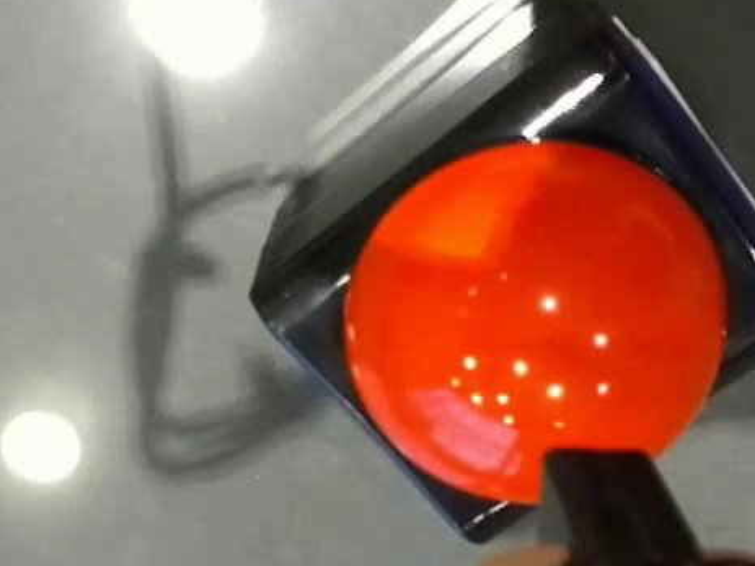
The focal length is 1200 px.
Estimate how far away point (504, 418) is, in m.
0.27
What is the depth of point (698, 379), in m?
0.27
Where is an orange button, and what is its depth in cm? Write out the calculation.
Position in the image: (538, 305)
Edge pixels: (356, 385), (713, 244)
Apparent size = √((713 - 356)² + (385 - 244)²) = 384 px
Physical size ≈ 8.7 cm
Depth = focal length · physical size / apparent size = 1200 · 8.7 / 384 = 27.2 cm
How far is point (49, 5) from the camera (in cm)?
33.6
